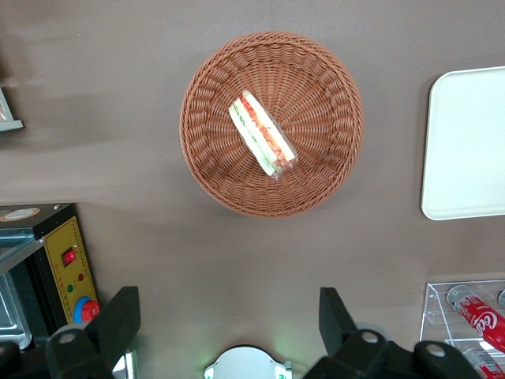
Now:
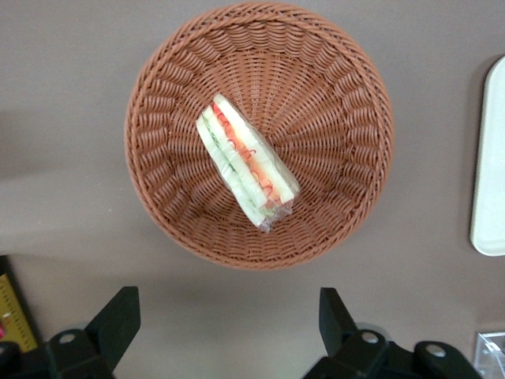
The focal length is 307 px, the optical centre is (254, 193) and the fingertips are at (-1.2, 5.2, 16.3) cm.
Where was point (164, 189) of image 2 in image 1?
[202, 155]
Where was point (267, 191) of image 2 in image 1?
[277, 153]
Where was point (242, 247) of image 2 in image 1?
[254, 201]
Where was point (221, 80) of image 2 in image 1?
[247, 81]
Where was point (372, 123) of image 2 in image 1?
[350, 116]
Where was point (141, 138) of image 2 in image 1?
[191, 117]
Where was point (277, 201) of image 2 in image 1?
[283, 160]
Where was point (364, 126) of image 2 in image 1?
[345, 118]
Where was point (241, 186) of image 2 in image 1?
[260, 150]
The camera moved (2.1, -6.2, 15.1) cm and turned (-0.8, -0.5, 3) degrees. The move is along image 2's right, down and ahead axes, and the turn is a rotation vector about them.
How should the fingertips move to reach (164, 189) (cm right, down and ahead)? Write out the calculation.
In image 1: (202, 155)
Lens distortion: small
With the camera's turn undone = (202, 155) rotated by (0.8, 0.5, -3) degrees = (203, 153)
Parallax in x = 203 - 164 = 39 px
Pixels from centre = 203 - 254 = -51 px
Depth = (focal length * move right - pixels from centre * move ahead) / parallax = (307 * 2.1 - (-51) * 15.1) / 39 = (644.7 - (-770.1)) / 39 = 1414.8 / 39 = 36.3 cm
Right of the camera = (x - centre x) * depth / focal length = (164 - 254) * 36.3 / 307 = -10.6 cm
Down from the camera = (y - centre y) * depth / focal length = (189 - 193) * 36.3 / 307 = -0.5 cm
From the fingertips = (right, down, depth) - fingertips = (-10.6, -0.5, 36.3) - (-1.2, 5.2, 16.3) = (-9.4, -5.7, 20.0) cm
Is that point where the fingertips would close? no
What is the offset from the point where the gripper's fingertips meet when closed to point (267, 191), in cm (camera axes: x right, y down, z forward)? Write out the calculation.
In image 1: (277, 153)
Lens distortion: small
With the camera's turn undone = (277, 153) rotated by (0.8, 0.5, -3) degrees = (277, 147)
Parallax in y = 147 - 191 = -44 px
Pixels from centre = 147 - 193 = -46 px
Depth = (focal length * move down - pixels from centre * move ahead) / parallax = (307 * (-6.2) - (-46) * 15.1) / (-44) = (-1903.4 - (-694.6)) / (-44) = -1208.8 / (-44) = 27.5 cm
Right of the camera = (x - centre x) * depth / focal length = (267 - 254) * 27.5 / 307 = 1.2 cm
Down from the camera = (y - centre y) * depth / focal length = (191 - 193) * 27.5 / 307 = -0.2 cm
From the fingertips = (right, down, depth) - fingertips = (1.2, -0.2, 27.5) - (-1.2, 5.2, 16.3) = (2.4, -5.4, 11.2) cm
Is that point where the fingertips would close? no
